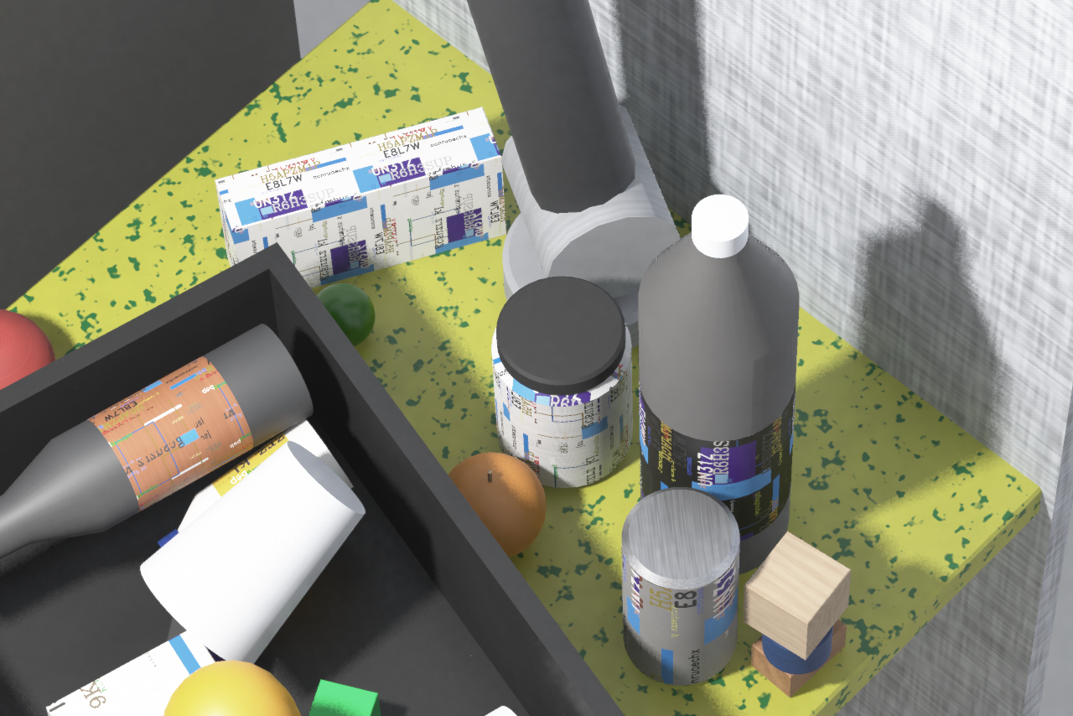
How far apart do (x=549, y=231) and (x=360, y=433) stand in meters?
0.162

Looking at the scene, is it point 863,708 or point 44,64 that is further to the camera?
point 863,708

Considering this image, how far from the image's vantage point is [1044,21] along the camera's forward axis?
215.3cm

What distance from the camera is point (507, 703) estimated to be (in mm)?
2426

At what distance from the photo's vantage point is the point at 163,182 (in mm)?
2632

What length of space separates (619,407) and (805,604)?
18.2 centimetres

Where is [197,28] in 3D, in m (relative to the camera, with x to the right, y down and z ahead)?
(-0.225, -0.218, 2.792)

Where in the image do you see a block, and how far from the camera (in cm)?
[796,595], 235.2 cm

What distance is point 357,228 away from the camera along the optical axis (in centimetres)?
254.8

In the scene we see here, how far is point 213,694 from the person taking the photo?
2264mm

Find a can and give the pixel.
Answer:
(680, 585)

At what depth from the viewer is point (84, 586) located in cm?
247.5

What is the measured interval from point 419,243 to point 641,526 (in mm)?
313

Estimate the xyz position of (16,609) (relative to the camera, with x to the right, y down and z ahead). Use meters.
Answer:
(-0.305, 0.148, 2.468)

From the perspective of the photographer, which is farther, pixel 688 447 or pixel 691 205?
pixel 691 205

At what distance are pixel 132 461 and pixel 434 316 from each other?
278mm

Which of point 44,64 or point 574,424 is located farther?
point 44,64

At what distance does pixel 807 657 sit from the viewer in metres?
2.389

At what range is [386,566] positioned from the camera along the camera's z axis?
2.477 metres
